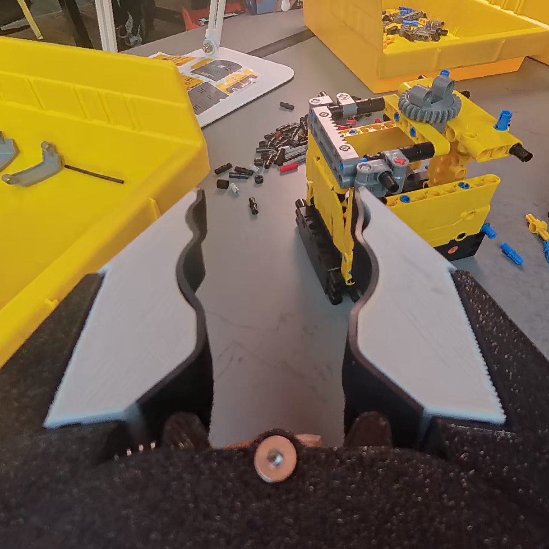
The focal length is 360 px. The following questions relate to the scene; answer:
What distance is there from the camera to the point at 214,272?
24.2 cm

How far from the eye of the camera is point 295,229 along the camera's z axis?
0.262 meters

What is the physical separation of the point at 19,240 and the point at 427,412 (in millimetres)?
293

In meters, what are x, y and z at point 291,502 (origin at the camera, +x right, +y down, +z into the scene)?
(0.002, 0.029, 0.053)

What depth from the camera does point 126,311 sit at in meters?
0.084

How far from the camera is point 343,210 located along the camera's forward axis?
0.182m

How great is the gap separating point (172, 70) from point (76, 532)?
23.3 cm

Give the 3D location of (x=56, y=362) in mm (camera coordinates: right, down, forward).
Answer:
(-42, 16, 74)

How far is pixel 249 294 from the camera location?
0.755 feet

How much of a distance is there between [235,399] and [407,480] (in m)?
0.148

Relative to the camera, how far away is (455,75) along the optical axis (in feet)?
1.252

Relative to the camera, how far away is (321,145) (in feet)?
0.591

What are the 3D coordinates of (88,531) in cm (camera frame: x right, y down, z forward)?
(-2.3, 3.1, 5.0)

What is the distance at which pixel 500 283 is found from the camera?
0.734 ft

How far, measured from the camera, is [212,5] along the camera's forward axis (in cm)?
39.2
